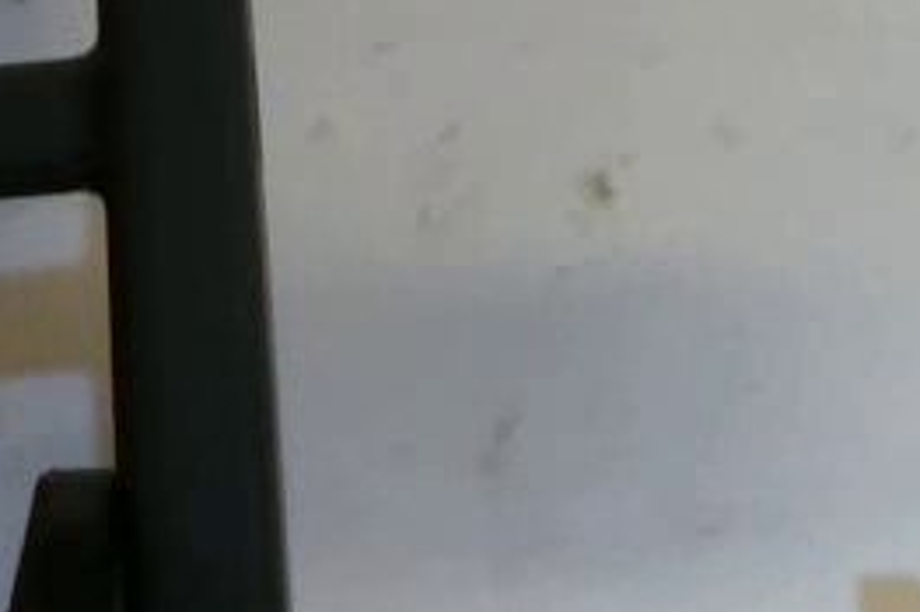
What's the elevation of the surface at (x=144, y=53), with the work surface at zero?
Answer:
80 millimeters.
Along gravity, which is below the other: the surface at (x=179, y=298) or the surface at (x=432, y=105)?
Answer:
The surface at (x=432, y=105).
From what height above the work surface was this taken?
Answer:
255 millimeters.
